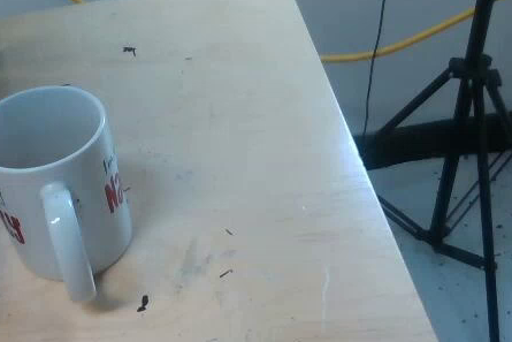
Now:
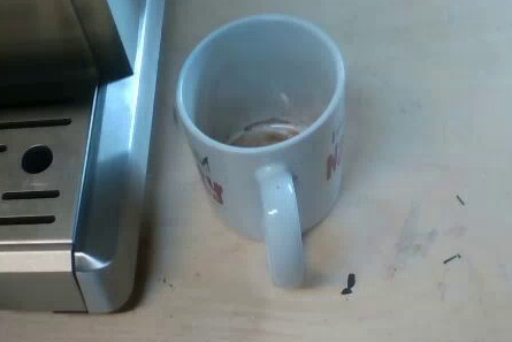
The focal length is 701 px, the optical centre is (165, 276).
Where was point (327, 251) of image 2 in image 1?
[123, 281]
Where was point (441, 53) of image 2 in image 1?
[205, 138]
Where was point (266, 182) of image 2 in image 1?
[47, 195]
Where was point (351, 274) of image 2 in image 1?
[145, 296]
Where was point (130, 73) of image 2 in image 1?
out of view
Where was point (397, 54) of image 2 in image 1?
[172, 142]
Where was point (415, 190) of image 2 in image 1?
[193, 229]
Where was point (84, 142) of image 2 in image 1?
out of view
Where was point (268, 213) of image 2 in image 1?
[52, 223]
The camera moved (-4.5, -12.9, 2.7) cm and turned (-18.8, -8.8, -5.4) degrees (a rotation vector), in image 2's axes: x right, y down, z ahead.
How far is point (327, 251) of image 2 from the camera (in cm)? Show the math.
Match in image 1: (123, 281)
Lens distortion: small
With the camera's turn undone = (123, 281) rotated by (18.8, 8.8, 5.4) degrees = (243, 43)
Parallax in y = 43 - 251 = -208 px
Pixels from centre = 43 - 276 = -233 px
Depth = (focal length * move down - pixels from centre * move ahead) / parallax = (701 * (-12.9) - (-233) * 2.7) / (-208) = (-9042.9 - (-629.1)) / (-208) = -8413.8 / (-208) = 40.5 cm
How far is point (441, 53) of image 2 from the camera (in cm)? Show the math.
Match in image 1: (205, 138)
Lens distortion: small
With the camera's turn undone = (205, 138) rotated by (18.8, 8.8, 5.4) degrees = (356, -124)
Parallax in y = -124 - 53 = -177 px
Pixels from centre = -124 - 276 = -400 px
Depth = (focal length * move down - pixels from centre * move ahead) / parallax = (701 * (-12.9) - (-400) * 2.7) / (-177) = (-9042.9 - (-1080)) / (-177) = -7962.9 / (-177) = 45.0 cm
